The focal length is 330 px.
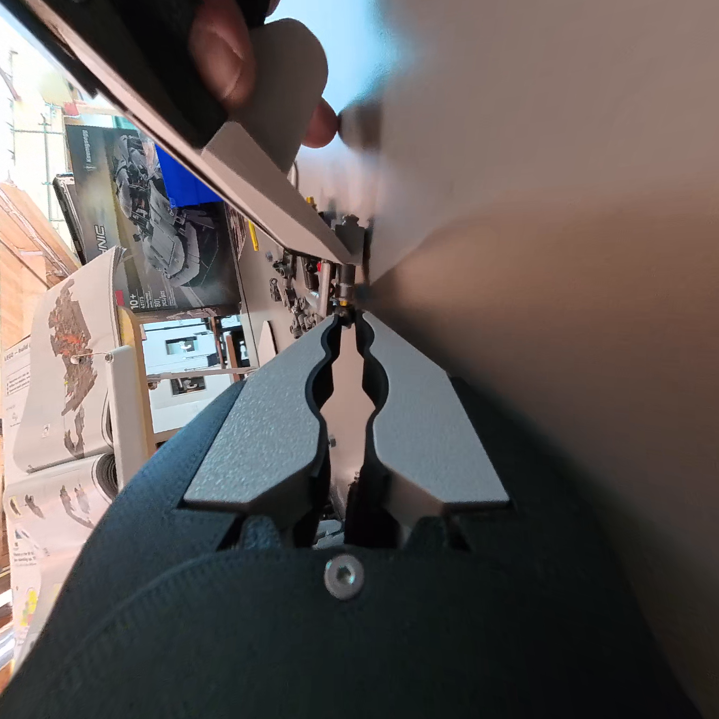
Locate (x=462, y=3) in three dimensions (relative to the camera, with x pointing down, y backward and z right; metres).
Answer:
(-0.089, -0.080, 0.025)

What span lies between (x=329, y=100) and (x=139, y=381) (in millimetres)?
346

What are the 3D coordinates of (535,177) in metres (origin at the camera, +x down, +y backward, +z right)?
(-0.040, -0.072, 0.039)

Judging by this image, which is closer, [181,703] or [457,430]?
[181,703]

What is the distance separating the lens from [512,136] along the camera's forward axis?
0.075 metres

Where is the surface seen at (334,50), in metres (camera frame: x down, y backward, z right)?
(-0.138, -0.141, -0.011)

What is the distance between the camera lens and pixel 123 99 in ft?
0.320

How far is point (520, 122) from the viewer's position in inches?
2.86

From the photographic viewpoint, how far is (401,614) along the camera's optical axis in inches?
1.83

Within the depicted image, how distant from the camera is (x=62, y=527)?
0.361 m

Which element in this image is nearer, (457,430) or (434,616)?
(434,616)

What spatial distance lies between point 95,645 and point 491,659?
51 mm

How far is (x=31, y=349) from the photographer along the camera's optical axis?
0.440 m

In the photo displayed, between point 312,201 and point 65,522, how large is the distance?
43.9cm

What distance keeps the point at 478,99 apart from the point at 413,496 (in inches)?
3.76

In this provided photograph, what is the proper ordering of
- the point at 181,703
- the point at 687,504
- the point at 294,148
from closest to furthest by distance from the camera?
the point at 181,703, the point at 687,504, the point at 294,148

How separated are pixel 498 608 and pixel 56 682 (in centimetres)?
5.7

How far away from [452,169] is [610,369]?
2.61 inches

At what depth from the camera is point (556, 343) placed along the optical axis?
7.5cm

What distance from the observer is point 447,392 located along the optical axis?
0.299 ft

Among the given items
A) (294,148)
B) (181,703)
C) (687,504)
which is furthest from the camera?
(294,148)

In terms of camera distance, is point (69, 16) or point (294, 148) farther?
point (294, 148)

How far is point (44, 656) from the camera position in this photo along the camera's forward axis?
0.145 ft
